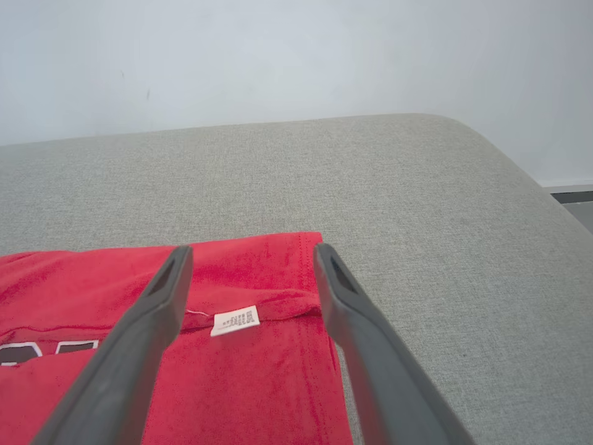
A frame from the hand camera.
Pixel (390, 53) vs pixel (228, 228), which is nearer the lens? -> pixel (228, 228)
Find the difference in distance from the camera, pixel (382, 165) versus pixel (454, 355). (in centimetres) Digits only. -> 14.5
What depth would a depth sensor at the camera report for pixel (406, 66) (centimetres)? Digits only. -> 55.6
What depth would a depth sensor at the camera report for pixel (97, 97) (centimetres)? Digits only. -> 50.7
